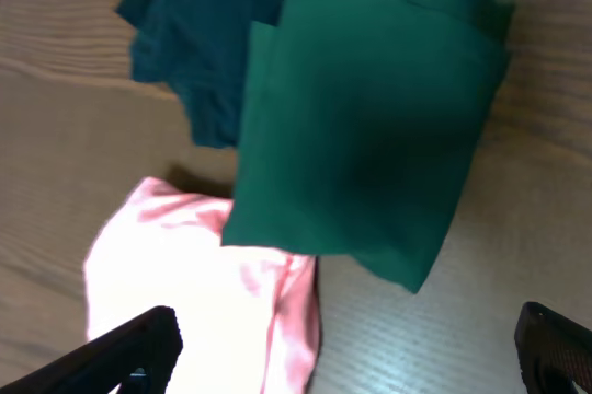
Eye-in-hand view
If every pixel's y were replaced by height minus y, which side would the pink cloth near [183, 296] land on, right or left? left
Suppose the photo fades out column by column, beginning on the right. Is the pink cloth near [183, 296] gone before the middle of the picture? no
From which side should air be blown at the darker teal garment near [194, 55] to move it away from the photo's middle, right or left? right
